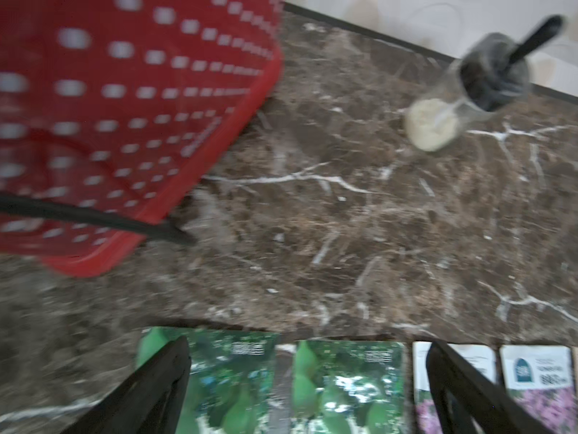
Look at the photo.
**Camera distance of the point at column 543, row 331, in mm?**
290

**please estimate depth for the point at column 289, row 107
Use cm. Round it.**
28

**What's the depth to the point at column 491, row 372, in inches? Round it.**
10

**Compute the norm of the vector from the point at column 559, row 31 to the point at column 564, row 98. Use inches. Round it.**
14

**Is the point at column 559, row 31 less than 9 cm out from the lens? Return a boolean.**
false

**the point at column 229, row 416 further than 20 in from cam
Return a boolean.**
false

